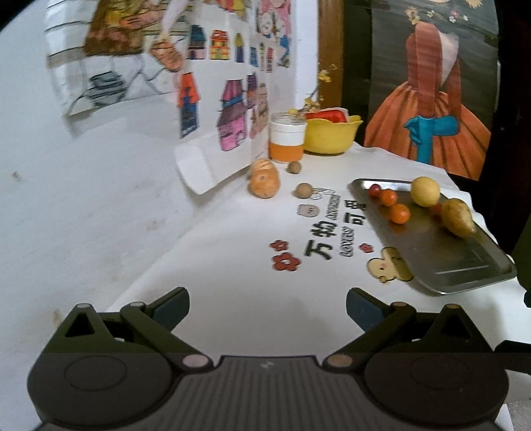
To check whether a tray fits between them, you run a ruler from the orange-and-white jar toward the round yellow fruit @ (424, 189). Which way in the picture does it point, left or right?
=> Right.
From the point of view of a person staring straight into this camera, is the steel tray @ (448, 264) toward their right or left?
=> Left.
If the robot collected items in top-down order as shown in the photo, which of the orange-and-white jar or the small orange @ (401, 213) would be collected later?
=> The small orange.
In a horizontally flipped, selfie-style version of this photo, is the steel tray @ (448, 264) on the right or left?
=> Left.
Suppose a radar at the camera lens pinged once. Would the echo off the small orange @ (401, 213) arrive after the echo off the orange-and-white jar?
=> No.
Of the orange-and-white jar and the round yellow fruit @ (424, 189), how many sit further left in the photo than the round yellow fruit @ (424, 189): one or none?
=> One.
